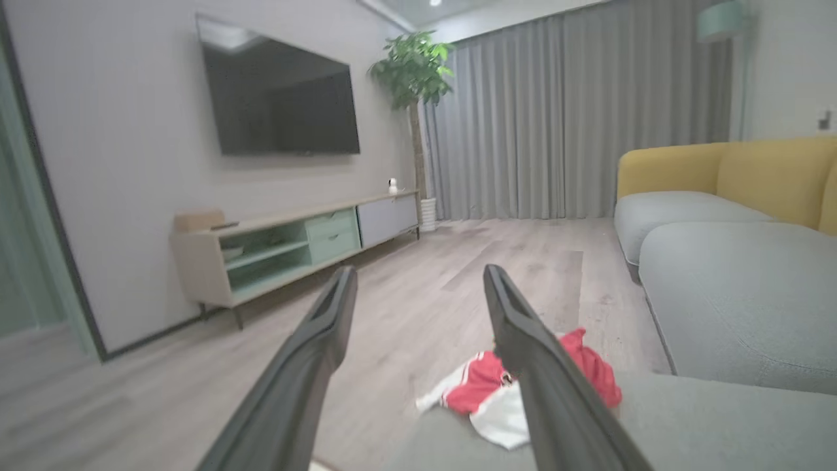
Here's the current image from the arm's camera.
Q: The television and the yellow backrest at <771, 171>: which is further from the camera?
A: The farther one is the television.
Q: From this photo, how wide is the television?
A: I'd put it at 2.3ft.
Q: What distance is the grey cushion at <646, 210> from the camera at?
A: I'd estimate 5.7ft.
